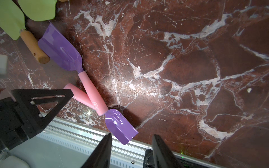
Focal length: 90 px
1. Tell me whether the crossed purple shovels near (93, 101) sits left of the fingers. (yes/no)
Yes
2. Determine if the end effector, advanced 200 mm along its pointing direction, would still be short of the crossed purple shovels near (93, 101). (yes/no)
No
